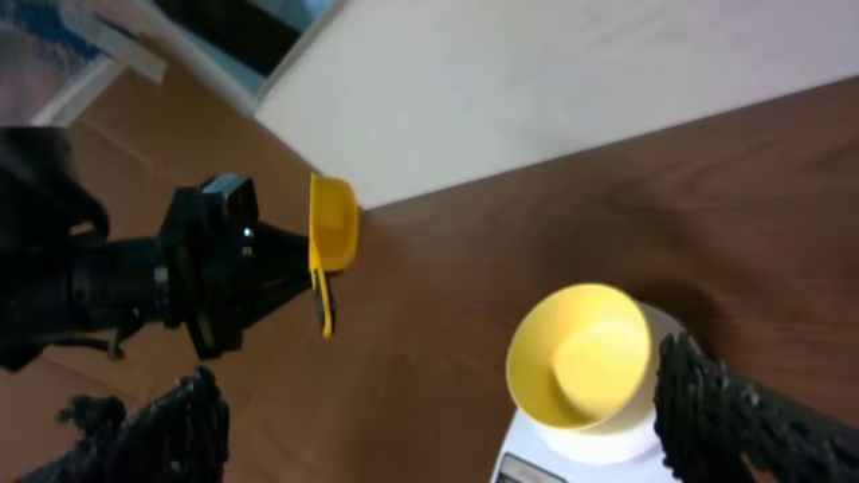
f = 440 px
- How far from the camera would you say the yellow scoop seen at column 332, row 195 is (centimetres)?
- 28 centimetres
- How far from the camera would you say the white scale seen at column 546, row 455 is (centimetres)?
- 36 centimetres
- How far from the camera would you say the pale-yellow bowl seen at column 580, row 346 is (centimetres)?
- 38 centimetres
